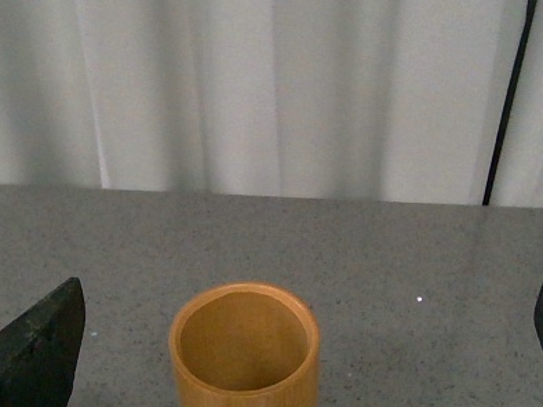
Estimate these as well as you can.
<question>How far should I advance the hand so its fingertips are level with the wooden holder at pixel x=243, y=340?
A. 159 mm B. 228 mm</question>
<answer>A</answer>
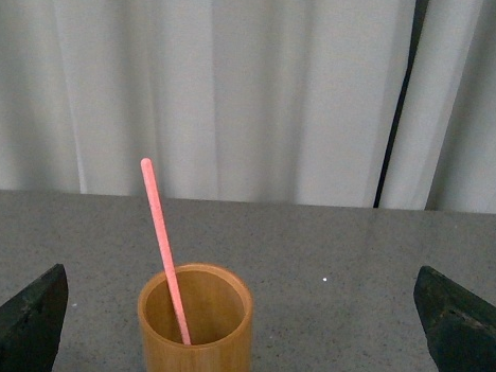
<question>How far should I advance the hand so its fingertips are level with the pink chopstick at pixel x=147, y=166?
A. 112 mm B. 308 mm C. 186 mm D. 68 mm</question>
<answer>C</answer>
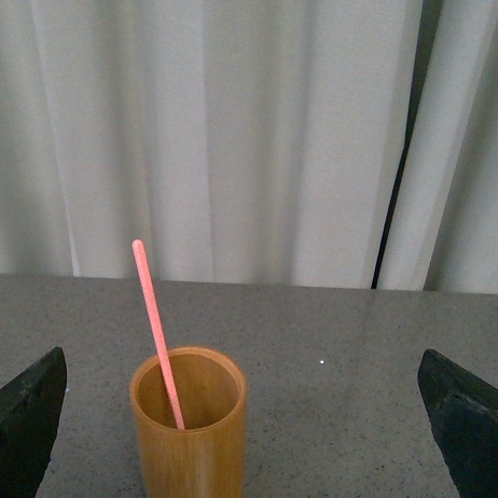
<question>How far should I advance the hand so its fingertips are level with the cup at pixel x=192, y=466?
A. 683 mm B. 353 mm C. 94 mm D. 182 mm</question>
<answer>C</answer>
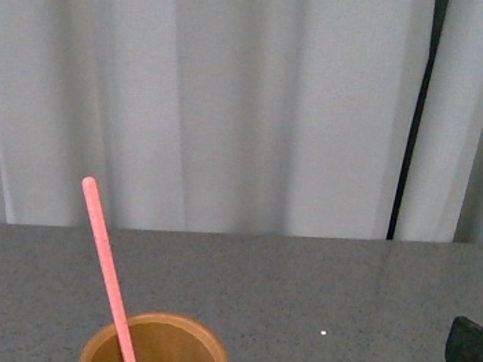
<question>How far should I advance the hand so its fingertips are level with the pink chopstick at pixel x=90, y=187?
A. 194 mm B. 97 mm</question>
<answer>A</answer>
